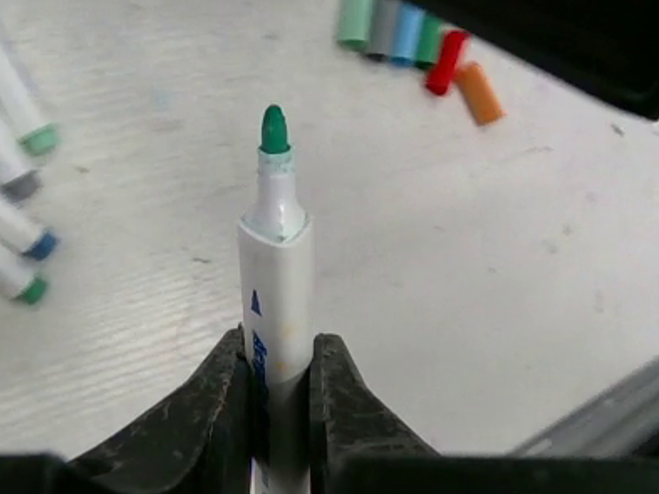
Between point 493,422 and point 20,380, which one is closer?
point 20,380

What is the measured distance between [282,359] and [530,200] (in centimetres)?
27.3

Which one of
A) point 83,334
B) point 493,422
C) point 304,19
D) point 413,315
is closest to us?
point 83,334

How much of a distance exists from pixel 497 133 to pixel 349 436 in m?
0.285

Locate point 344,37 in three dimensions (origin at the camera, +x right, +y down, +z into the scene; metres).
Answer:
(0.006, -0.090, 0.288)

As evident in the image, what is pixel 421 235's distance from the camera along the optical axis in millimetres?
321

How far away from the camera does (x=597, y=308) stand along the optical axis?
1.302ft

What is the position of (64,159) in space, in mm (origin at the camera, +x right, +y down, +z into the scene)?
(-94, -31, 232)

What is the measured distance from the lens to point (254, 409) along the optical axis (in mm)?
122

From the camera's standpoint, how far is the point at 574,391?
15.32 inches

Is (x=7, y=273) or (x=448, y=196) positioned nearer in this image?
(x=7, y=273)

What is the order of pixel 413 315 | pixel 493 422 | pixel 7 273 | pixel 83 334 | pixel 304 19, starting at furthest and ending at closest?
pixel 493 422, pixel 413 315, pixel 304 19, pixel 83 334, pixel 7 273

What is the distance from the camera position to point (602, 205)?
0.394m

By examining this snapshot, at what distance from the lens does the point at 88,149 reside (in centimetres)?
23.7

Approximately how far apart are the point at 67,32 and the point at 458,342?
228mm

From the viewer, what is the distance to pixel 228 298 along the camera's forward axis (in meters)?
0.268

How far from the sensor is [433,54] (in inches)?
12.15

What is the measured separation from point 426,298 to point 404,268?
21 mm

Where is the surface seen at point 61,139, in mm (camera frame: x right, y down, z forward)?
(-95, -38, 231)

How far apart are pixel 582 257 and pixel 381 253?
14.6cm

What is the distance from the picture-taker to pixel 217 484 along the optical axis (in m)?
0.080

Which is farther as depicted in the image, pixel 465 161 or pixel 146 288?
pixel 465 161

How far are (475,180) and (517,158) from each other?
1.30 inches
